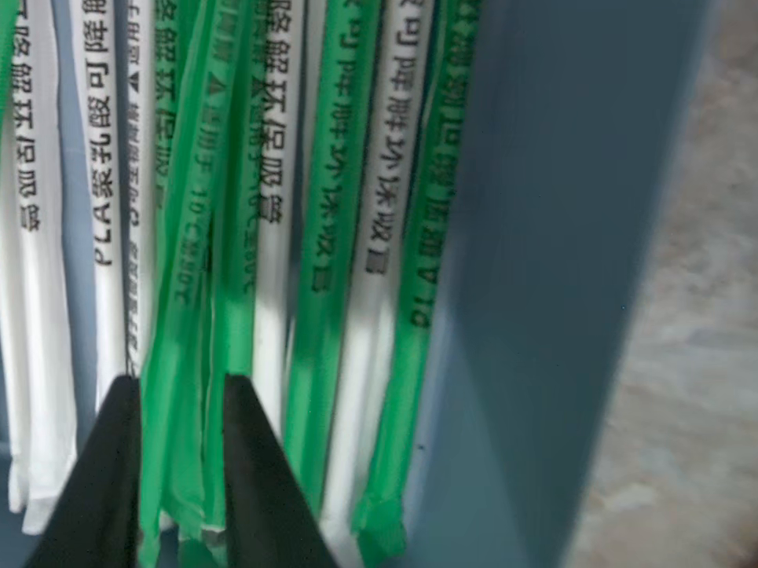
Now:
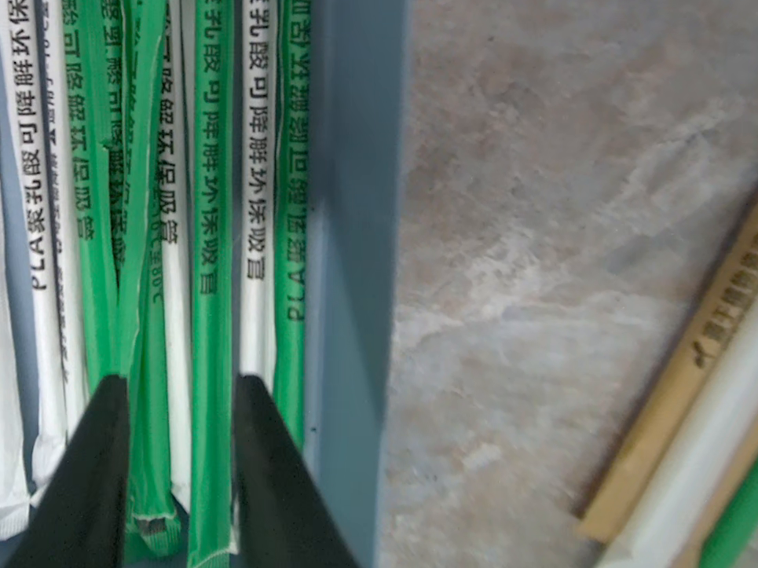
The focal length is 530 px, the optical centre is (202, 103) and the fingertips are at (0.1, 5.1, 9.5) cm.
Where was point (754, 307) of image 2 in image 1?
out of view
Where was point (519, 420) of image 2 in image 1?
[687, 463]
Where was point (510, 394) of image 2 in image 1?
[680, 432]
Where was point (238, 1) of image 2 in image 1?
out of view
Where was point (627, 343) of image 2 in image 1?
out of view
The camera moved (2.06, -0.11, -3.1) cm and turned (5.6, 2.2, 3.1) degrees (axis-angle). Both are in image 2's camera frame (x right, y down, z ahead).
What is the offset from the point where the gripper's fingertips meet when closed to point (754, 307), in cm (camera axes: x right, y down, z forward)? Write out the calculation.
Match in image 1: out of view, so can't triangulate
Estimated depth ≈ 12.9 cm
Right of the camera ≈ 13.5 cm
Down from the camera ≈ 4.7 cm
From the fingertips = (right, down, depth) − fingertips = (13.5, 4.7, 12.9) − (0.1, 5.1, 9.5) = (13.4, -0.4, 3.4) cm
Between the fingers? no
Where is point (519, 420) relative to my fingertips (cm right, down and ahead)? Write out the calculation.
Match in image 1: (687, 463)
Lens distortion: small
Without the rotation = (687, 463) rotated by (-5.6, -2.2, -3.1) degrees = (704, 501)
Shift in x = 704 − 519 = 185 px
Pixels from centre = 704 − 202 = 502 px
Depth = (focal length × move right − pixels from centre × move ahead) / shift = (530 × 2.06 − 502 × (-3.1)) / 185 = (1091.8 − (-1556.2)) / 185 = 2648 / 185 = 14.3 cm
Right of the camera ≈ 8.6 cm
Down from the camera ≈ 8.0 cm
From the fingertips = (right, down, depth) − fingertips = (8.6, 8.0, 14.3) − (0.1, 5.1, 9.5) = (8.5, 2.9, 4.8) cm
Between the fingers? no
